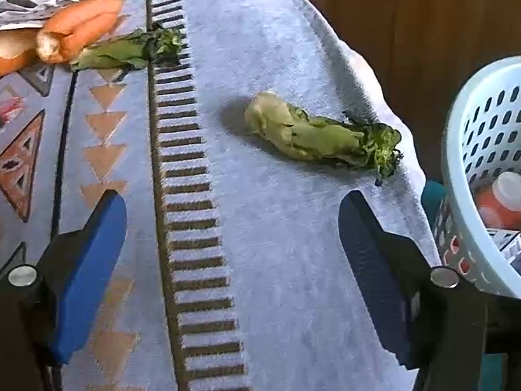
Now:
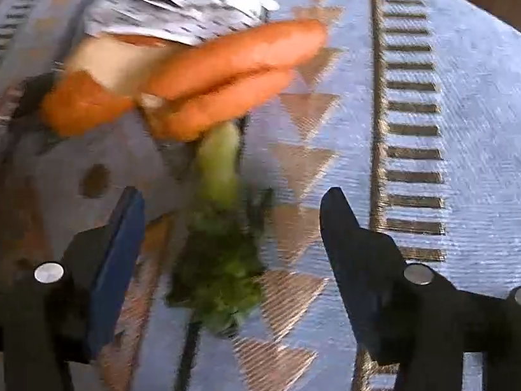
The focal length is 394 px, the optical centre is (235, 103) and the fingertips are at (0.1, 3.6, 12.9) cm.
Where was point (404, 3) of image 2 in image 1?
out of view
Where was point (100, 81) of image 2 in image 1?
out of view
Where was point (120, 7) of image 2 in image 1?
[5, 15]
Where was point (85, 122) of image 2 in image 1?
out of view
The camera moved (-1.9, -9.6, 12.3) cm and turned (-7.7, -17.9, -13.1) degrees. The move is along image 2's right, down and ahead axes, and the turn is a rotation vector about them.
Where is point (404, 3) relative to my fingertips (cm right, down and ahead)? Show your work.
Same point in image 1: out of view, so can't triangulate
Depth by eye ≈ 19.0 cm
Right of the camera ≈ 9.0 cm
Down from the camera ≈ -5.3 cm
From the fingertips = (right, down, depth) - fingertips = (9.0, -5.3, 19.0) - (0.1, 3.6, 12.9) = (8.9, -8.9, 6.1) cm
If I closed now, would that point be between the fingertips? no
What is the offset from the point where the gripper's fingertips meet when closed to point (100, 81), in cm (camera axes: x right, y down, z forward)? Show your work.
Same point in image 1: out of view, so can't triangulate
Depth by eye ≈ 17.1 cm
Right of the camera ≈ -6.1 cm
Down from the camera ≈ -1.0 cm
From the fingertips = (right, down, depth) - fingertips = (-6.1, -1.0, 17.1) - (0.1, 3.6, 12.9) = (-6.2, -4.6, 4.2) cm
If I closed now, would that point be between the fingertips? no
